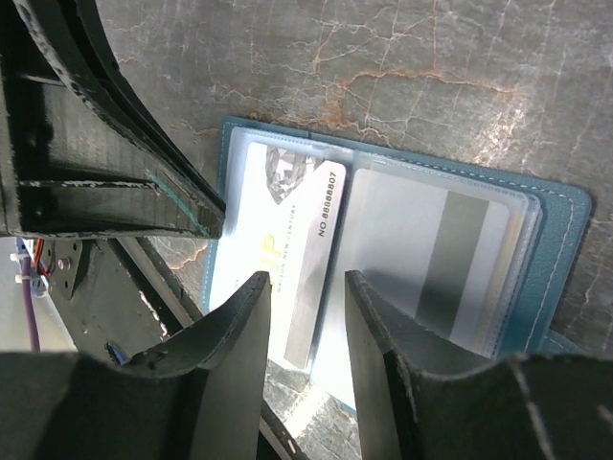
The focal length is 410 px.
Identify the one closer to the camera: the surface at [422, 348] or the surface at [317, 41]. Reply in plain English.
the surface at [422, 348]
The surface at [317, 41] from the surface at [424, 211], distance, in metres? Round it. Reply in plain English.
Roughly 0.08m.
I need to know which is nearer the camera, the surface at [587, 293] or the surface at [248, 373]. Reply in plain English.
The surface at [248, 373] sits closer.
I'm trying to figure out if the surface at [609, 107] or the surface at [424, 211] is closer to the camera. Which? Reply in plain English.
The surface at [609, 107] is nearer the lens.
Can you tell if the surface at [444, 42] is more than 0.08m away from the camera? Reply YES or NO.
YES
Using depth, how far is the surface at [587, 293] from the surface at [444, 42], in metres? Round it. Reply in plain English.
roughly 0.09m
